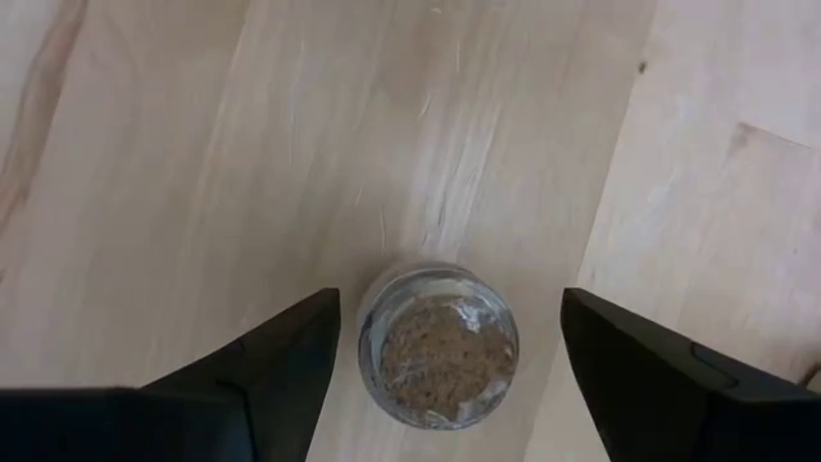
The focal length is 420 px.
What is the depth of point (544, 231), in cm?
15.3
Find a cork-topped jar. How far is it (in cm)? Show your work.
Pixel: (438, 334)
Endpoints: (359, 345), (517, 345)
Apparent size = 517 - 359 = 158 px
Physical size ≈ 3.7 cm
Distance from the camera = focal length × physical size / apparent size = 420 × 3.7 / 158 = 9.8 cm
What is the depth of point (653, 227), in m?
0.159
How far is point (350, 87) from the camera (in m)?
0.142
